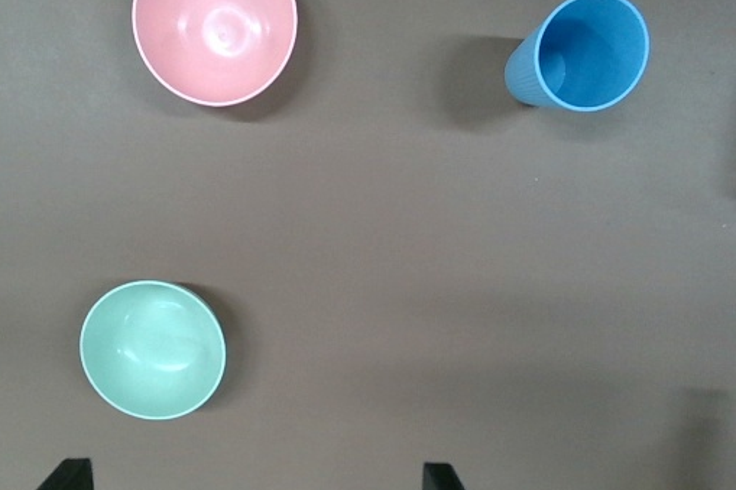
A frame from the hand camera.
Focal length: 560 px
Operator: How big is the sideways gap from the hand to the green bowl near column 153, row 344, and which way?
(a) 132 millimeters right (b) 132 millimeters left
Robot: b
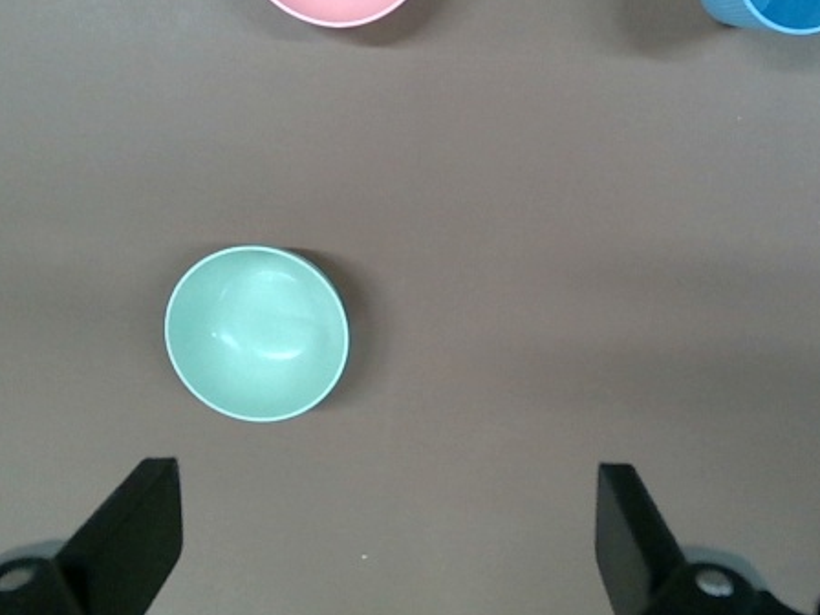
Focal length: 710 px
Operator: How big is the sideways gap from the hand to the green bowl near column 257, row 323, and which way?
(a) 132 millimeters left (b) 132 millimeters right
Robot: a
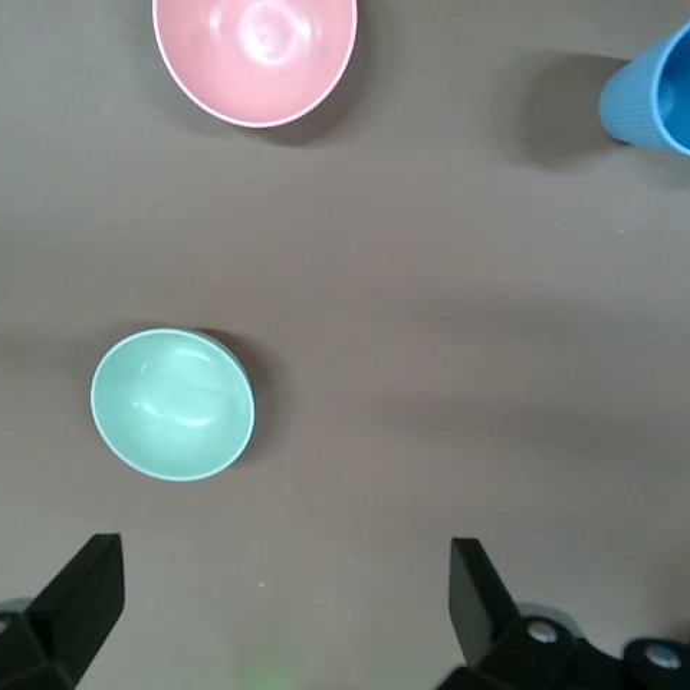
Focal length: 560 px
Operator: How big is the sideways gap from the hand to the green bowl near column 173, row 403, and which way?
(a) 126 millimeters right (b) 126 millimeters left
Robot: b
